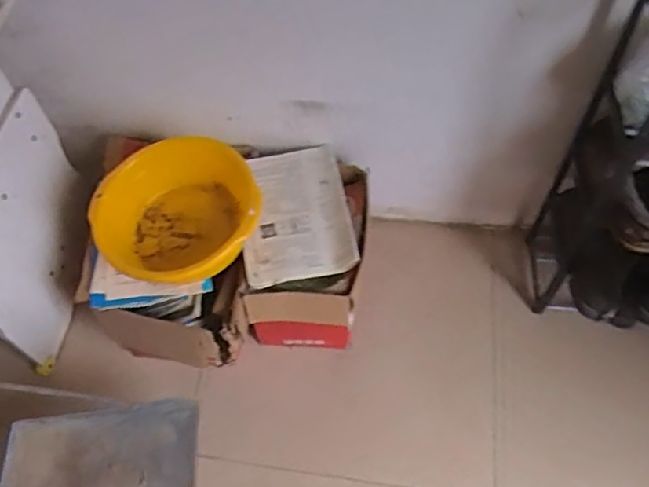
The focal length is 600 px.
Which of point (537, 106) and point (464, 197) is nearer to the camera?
point (537, 106)

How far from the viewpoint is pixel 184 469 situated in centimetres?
104.2

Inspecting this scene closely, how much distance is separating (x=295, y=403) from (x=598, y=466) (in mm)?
612

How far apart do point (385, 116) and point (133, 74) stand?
529mm

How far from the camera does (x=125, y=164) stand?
1168 mm

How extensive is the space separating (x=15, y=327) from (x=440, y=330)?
2.857ft

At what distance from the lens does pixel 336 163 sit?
1247 millimetres

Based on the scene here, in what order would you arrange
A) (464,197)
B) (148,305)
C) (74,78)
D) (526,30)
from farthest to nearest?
1. (464,197)
2. (74,78)
3. (148,305)
4. (526,30)

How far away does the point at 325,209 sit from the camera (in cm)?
120.5

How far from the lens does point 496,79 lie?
113.5 cm

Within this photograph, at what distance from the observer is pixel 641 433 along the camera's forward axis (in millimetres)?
1189

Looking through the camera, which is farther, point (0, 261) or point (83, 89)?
point (83, 89)

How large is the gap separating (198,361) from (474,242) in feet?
2.303

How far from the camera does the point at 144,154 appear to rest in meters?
1.175

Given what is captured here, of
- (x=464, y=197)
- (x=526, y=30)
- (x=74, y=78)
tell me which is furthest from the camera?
(x=464, y=197)

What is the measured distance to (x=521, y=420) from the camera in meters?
1.254

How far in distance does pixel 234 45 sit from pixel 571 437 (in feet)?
3.314

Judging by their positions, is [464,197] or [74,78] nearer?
[74,78]

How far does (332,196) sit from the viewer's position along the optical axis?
121.9 centimetres

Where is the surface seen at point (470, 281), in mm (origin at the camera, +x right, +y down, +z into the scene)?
(333, 87, 1393)

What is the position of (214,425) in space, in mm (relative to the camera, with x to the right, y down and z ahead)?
(-246, 406, 1340)

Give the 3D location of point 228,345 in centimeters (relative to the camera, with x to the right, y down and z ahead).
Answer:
(-19.0, 20.2, 119.3)

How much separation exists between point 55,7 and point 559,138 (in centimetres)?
99.9
